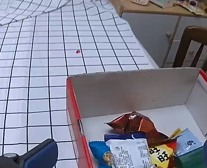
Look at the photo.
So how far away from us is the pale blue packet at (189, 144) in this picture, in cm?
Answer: approx. 36.8cm
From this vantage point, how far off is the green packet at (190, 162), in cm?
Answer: approx. 32.8cm
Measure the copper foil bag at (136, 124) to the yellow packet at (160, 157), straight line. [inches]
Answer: approx. 3.3in
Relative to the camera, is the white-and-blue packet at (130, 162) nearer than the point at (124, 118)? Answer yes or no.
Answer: yes
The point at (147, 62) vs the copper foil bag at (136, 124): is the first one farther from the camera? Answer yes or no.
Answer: yes
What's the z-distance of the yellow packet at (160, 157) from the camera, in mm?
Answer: approx. 329mm
